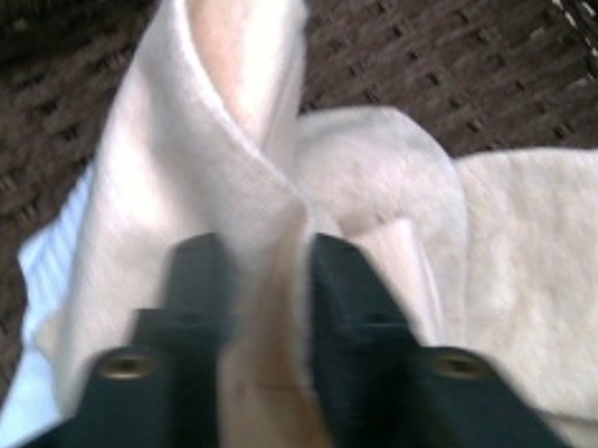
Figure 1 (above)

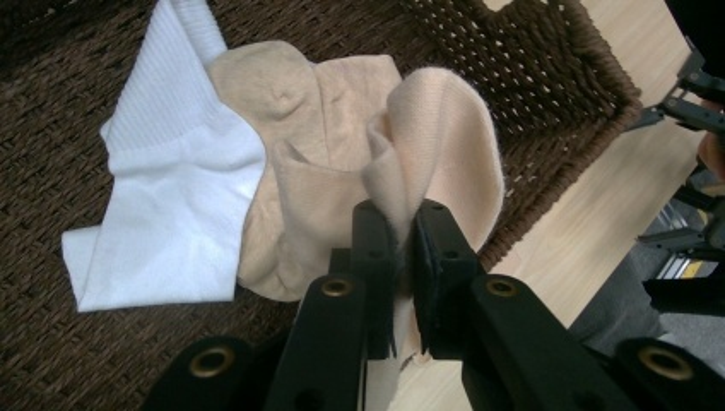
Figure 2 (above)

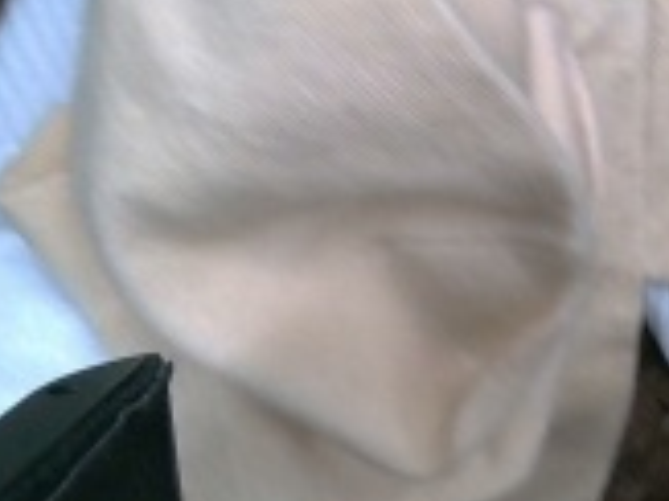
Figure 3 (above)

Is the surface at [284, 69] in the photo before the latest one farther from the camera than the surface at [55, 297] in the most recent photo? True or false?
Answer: True.
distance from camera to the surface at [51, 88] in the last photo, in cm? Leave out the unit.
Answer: 16.8
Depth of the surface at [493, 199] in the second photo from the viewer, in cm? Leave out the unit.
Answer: 12.7
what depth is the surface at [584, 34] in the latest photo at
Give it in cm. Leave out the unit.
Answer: 16.9
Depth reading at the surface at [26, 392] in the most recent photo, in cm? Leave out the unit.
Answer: 17.2
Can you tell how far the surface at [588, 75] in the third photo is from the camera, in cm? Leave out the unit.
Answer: 17.1
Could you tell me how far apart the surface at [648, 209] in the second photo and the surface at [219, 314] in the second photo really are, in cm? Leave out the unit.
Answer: 41.9
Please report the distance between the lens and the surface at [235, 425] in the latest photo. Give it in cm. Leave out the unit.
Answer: 15.1
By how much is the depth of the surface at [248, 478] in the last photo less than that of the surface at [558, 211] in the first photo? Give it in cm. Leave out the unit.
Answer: 3.1
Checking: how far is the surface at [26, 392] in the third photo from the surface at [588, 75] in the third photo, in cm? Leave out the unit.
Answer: 12.0
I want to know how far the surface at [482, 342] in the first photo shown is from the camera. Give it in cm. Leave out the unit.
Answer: 17.7
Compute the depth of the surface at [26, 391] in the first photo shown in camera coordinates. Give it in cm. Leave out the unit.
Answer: 13.9
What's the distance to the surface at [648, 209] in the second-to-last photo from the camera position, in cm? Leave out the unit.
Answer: 38.1
